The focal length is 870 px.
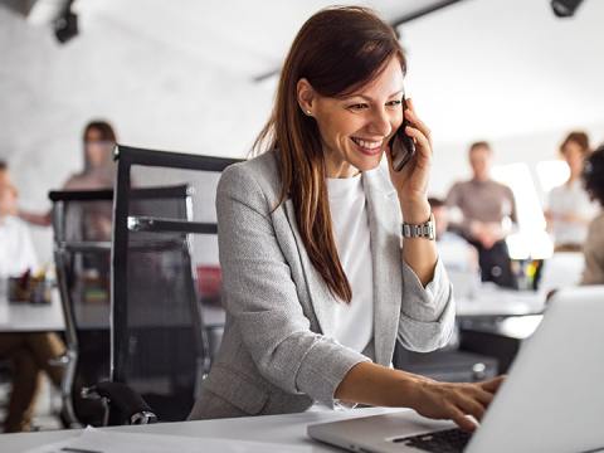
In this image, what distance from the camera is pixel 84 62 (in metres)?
8.78

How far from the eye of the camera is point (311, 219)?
1427 millimetres

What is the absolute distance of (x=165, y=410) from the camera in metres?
1.97

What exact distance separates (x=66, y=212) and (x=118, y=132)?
653 cm

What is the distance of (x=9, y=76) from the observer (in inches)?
331

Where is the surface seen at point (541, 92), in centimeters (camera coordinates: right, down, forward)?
(215, -120, 772)

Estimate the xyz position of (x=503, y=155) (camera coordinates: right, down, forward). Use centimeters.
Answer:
(217, -76, 928)

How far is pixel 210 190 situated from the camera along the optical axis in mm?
1907

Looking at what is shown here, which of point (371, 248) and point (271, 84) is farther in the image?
point (271, 84)

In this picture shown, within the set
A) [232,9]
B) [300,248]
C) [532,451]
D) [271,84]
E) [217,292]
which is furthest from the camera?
[271,84]

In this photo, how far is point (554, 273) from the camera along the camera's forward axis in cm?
631

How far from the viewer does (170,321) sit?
78.0 inches

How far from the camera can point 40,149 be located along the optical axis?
8444 millimetres

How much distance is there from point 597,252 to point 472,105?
5699mm

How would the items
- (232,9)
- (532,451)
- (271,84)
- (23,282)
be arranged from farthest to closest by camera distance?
1. (271,84)
2. (232,9)
3. (23,282)
4. (532,451)

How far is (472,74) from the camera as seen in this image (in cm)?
783

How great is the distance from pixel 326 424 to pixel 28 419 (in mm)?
2997

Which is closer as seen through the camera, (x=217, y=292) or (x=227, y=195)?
(x=227, y=195)

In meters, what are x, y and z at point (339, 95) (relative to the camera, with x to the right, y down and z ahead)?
(0.06, -0.21, 1.39)

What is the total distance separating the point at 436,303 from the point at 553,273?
5065 millimetres

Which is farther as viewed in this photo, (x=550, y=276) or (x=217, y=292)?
(x=550, y=276)

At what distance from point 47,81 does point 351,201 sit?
7.63 meters

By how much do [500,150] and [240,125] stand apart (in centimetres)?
283
